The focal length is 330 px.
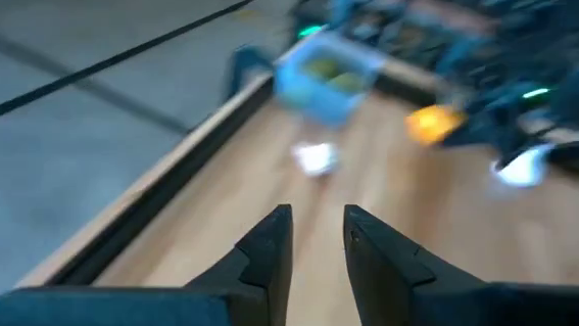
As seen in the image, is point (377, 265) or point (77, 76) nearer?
point (377, 265)

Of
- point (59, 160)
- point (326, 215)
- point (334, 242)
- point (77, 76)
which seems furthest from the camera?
point (77, 76)

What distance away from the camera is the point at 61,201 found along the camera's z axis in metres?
1.241

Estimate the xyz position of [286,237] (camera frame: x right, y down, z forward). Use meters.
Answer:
(-0.001, 0.018, 0.081)

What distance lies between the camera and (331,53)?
2.005 ft

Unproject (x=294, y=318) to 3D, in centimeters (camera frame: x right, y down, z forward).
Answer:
(0.4, 13.2, 28.1)

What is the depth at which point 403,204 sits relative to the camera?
419 mm

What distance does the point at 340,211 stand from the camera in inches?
15.14

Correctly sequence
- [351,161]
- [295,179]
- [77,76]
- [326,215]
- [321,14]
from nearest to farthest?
[326,215], [295,179], [351,161], [77,76], [321,14]

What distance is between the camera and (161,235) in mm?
306

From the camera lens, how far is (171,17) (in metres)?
2.648

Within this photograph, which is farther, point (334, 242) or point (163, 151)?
point (163, 151)

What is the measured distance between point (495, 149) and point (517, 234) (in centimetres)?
13.0

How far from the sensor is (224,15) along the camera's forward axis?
292.7cm

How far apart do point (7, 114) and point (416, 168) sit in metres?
1.790

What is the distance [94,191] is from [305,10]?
159.5 cm

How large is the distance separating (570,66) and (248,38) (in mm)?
2634

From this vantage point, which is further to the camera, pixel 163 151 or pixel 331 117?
pixel 163 151

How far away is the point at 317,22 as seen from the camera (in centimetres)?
208.2

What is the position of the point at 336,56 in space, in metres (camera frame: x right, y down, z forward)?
(0.086, -0.195, 0.608)

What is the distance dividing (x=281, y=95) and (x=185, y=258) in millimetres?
302

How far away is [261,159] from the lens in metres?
0.415

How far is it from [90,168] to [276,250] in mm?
1553
